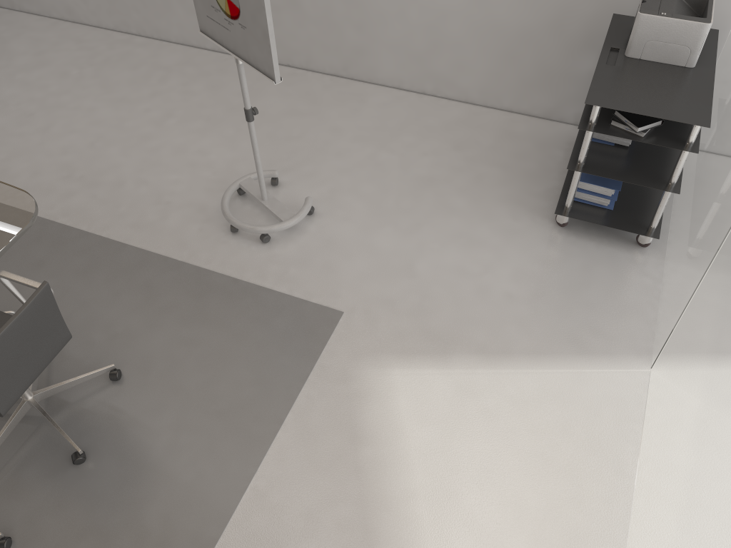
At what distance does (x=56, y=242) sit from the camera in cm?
370

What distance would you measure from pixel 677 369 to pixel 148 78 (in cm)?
421

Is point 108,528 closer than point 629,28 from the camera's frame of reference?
Yes

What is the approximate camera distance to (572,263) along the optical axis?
3510 mm

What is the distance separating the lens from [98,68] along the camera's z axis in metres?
5.01

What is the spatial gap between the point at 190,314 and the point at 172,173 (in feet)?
4.02

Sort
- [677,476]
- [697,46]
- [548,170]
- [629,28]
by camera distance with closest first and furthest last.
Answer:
1. [677,476]
2. [697,46]
3. [629,28]
4. [548,170]

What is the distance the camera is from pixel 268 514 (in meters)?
2.61

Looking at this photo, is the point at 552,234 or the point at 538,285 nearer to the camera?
the point at 538,285

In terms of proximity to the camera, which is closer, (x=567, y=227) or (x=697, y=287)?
(x=697, y=287)

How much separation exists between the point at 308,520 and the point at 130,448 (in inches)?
34.3

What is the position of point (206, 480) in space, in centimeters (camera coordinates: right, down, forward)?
(-68, 89, 271)

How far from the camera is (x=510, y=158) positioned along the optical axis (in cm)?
414

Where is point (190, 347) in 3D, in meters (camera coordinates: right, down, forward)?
(-0.88, 0.37, 3.18)

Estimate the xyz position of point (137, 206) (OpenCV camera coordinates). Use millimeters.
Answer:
(-1407, -416, 3905)

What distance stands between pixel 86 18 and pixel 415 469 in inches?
191

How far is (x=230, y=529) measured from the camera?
2574 millimetres

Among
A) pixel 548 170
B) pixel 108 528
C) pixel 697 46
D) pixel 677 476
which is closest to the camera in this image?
pixel 677 476

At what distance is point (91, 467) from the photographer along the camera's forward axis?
2.76 m

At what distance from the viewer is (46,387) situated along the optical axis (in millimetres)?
2895

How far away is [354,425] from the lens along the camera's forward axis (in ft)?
9.43

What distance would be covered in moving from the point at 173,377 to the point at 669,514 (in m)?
2.18

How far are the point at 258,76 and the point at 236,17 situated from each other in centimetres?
206
